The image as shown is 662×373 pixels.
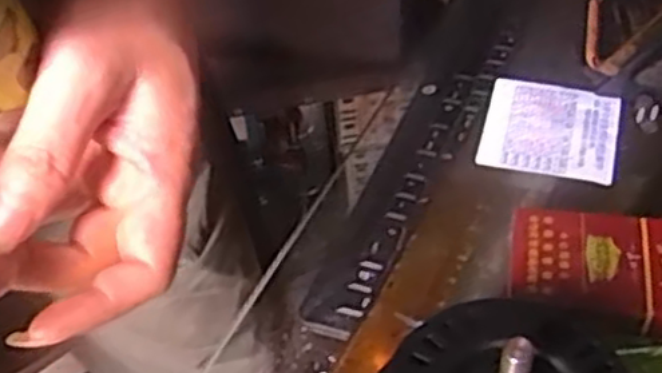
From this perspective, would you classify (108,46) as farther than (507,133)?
No

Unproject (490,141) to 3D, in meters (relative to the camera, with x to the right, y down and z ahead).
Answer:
(0.086, -0.025, 0.475)

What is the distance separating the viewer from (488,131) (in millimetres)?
480

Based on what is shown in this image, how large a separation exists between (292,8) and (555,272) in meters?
0.70

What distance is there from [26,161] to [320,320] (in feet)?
0.87

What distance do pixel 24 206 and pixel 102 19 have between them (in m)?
0.07

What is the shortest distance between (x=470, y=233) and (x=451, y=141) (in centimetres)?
19.2

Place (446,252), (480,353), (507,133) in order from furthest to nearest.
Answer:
(507,133), (446,252), (480,353)

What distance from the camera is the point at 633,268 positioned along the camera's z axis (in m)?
0.39

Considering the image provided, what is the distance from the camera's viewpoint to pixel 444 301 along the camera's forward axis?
16.75 inches

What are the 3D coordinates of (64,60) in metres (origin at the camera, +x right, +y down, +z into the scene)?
(-0.090, -0.042, 0.310)

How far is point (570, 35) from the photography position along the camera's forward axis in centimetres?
78.6

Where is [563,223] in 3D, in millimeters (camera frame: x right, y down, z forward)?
(108, 17, 404)

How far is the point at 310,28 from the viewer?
40.40 inches

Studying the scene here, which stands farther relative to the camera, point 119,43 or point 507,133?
point 507,133

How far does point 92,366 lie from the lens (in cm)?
81.8

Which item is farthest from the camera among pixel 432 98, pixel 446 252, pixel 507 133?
pixel 432 98

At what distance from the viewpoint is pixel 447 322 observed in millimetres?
313

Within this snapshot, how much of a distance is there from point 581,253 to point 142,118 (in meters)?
0.20

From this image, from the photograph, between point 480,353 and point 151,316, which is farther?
point 151,316

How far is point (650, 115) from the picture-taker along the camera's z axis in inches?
18.64

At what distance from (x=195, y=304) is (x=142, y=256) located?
37.7 cm

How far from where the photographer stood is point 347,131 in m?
1.16
